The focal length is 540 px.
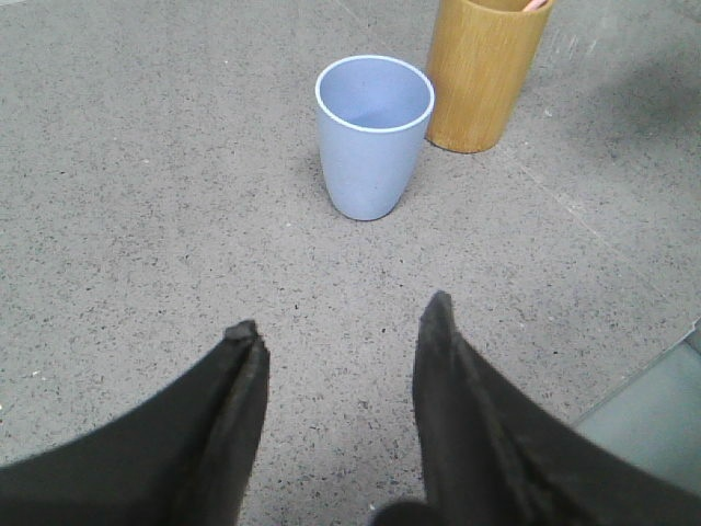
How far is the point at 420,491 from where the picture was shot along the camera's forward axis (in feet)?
1.005

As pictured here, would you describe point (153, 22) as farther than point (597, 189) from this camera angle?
Yes

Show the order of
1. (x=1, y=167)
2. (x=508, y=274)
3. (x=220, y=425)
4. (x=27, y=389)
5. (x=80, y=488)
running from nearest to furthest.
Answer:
(x=80, y=488) < (x=220, y=425) < (x=27, y=389) < (x=508, y=274) < (x=1, y=167)

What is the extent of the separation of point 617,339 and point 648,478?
0.340 metres

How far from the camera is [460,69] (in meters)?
0.414

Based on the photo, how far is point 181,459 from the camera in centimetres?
6.8

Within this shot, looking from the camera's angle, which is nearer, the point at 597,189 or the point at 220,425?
the point at 220,425

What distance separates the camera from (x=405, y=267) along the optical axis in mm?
398

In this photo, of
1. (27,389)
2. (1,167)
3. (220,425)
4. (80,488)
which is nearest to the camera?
(80,488)

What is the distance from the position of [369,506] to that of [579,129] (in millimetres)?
379

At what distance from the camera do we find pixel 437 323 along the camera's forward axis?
0.383ft

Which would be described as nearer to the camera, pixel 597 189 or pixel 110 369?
pixel 110 369

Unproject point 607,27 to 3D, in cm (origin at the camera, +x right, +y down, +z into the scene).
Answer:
(28.9, -23.8, 61.1)

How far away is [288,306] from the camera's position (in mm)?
373

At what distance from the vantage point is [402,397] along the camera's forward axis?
33.8 cm

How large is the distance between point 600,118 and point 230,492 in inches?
20.34

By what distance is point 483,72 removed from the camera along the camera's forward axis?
0.410m

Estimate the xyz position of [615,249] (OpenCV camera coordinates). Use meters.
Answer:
(0.204, 0.008, 0.419)

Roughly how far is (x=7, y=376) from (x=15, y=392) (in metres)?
0.014

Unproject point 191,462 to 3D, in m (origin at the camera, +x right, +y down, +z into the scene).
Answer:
(-0.021, 0.029, 0.071)

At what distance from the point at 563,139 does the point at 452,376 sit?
0.443m

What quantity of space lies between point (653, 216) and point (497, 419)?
1.399ft

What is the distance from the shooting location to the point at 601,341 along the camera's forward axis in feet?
1.215
